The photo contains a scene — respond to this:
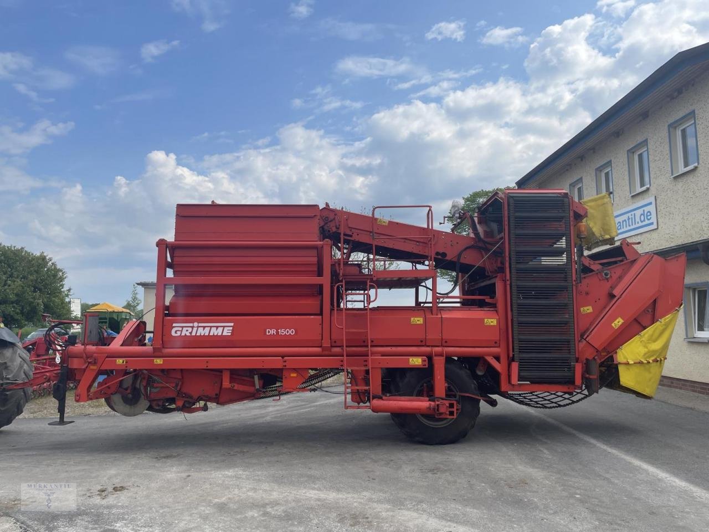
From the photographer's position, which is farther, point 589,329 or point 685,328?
point 685,328

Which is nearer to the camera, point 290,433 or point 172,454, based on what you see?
point 172,454

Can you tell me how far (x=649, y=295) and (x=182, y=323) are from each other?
6097 mm

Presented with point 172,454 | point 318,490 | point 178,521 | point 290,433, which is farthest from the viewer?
point 290,433

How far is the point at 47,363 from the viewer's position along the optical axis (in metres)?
9.14

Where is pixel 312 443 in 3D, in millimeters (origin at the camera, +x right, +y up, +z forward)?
(-562, -2349, 7180)

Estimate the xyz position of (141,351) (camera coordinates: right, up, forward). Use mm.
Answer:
(-2670, -1066, 6781)

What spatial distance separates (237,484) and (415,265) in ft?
12.2

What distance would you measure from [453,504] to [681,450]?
3.67 meters

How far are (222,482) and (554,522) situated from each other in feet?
10.1

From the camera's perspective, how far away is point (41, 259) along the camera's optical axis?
36219 mm

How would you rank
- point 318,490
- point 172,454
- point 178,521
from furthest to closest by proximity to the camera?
point 172,454, point 318,490, point 178,521

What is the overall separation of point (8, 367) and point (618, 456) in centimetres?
811

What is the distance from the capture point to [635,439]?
7152mm

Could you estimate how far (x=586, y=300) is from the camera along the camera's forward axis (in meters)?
7.27

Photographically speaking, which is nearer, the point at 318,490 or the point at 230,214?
the point at 318,490

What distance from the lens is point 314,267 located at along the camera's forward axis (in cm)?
699

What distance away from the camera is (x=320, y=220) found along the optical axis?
7.41 meters

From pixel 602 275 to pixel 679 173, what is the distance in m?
5.82

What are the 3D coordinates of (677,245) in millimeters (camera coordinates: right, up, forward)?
(6754, 434, 11305)

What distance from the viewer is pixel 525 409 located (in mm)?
9648

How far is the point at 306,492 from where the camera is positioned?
4996mm

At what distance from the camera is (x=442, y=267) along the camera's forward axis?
7.93 m
